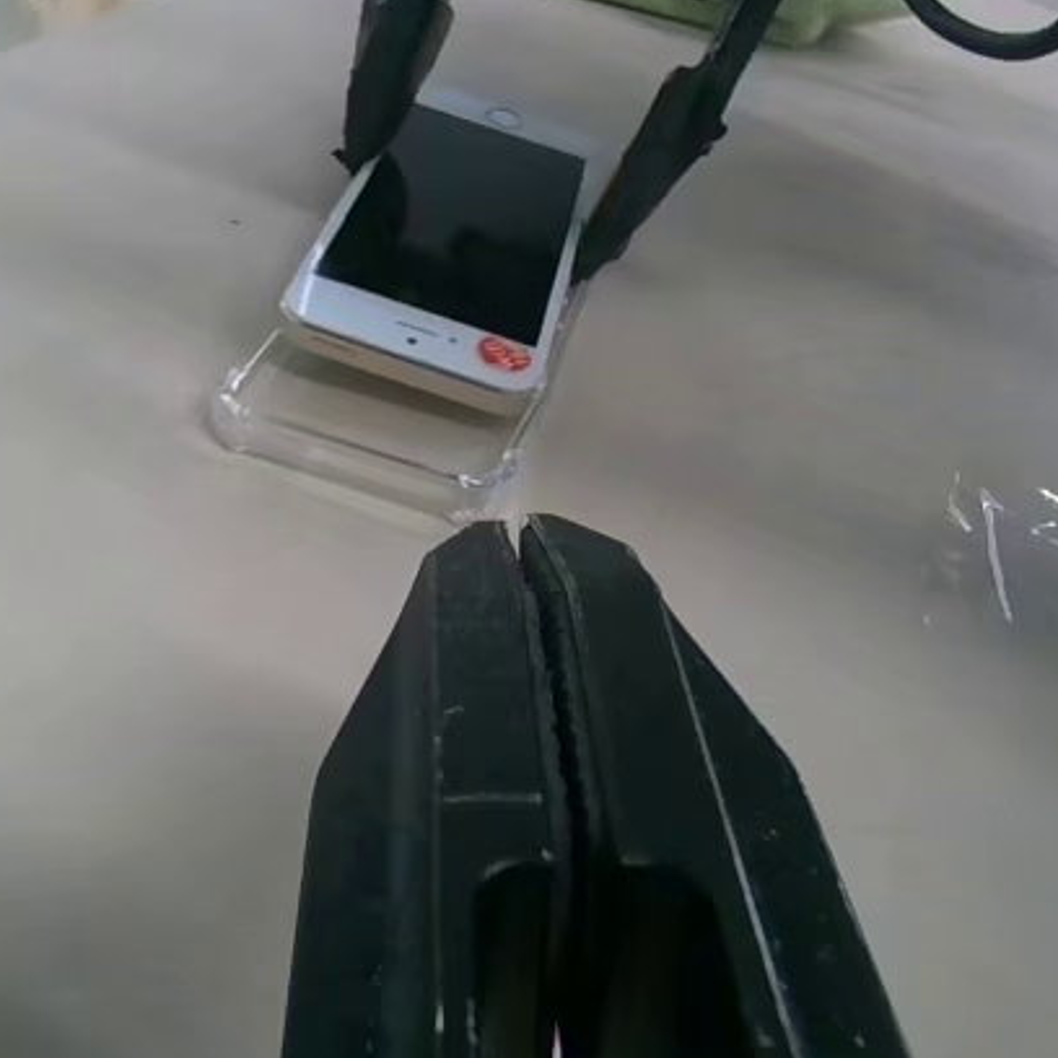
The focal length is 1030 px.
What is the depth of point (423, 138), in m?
0.256
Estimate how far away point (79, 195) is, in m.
0.239
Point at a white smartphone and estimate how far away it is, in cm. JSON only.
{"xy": [431, 281], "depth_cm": 21.6}
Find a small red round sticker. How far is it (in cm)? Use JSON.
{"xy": [501, 353], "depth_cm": 20.4}
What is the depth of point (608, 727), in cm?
6.5
